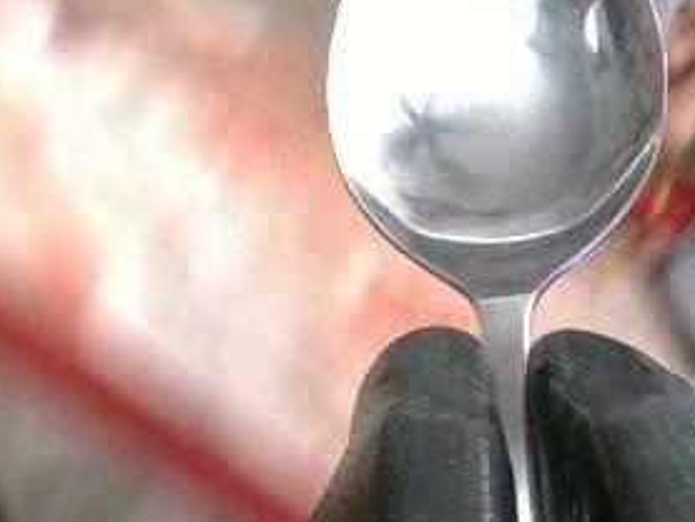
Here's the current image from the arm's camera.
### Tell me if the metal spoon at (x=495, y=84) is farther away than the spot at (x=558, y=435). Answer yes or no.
yes

